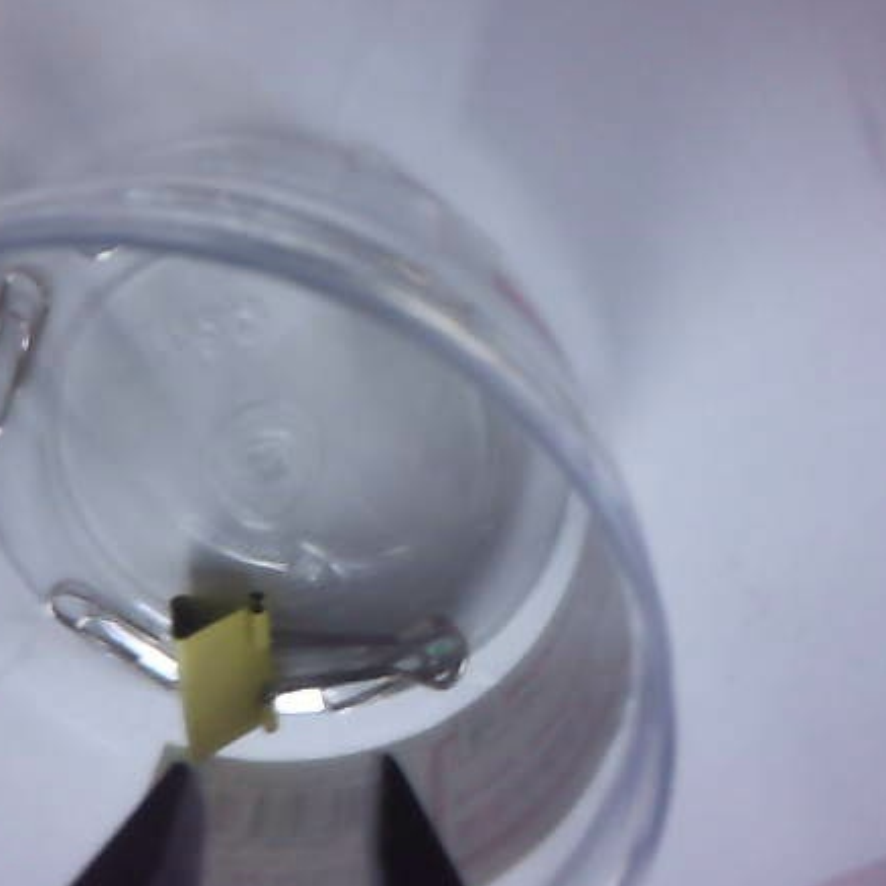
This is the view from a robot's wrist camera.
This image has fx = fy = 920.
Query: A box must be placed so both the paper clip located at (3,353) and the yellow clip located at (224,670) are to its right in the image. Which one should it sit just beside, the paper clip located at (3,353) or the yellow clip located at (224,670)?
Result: the paper clip
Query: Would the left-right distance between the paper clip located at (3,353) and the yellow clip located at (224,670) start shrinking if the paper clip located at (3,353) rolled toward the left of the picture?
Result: no
